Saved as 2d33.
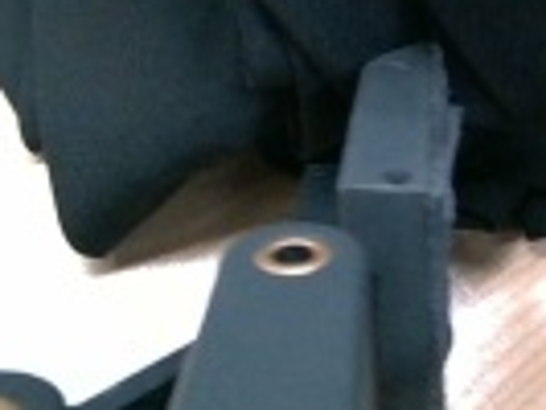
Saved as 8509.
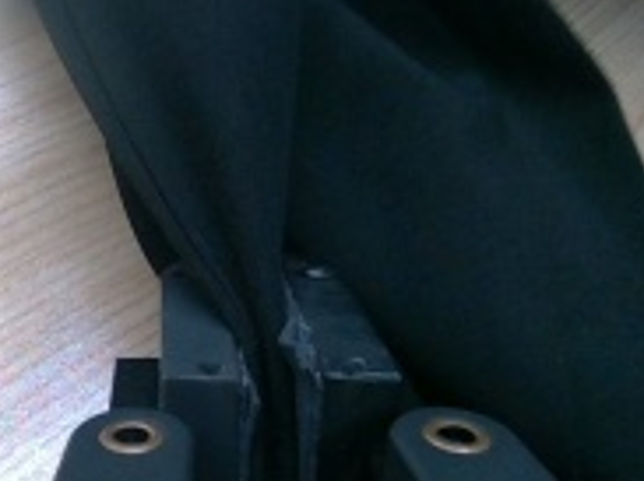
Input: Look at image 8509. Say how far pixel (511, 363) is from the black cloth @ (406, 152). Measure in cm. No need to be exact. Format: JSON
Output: {"answer_cm": 3}
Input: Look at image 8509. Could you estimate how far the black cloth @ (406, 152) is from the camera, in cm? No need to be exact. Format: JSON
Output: {"answer_cm": 11}
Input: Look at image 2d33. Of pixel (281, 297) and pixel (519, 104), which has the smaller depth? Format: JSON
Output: {"answer": "pixel (281, 297)"}
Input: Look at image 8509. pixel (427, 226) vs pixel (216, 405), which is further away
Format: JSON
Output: {"answer": "pixel (427, 226)"}
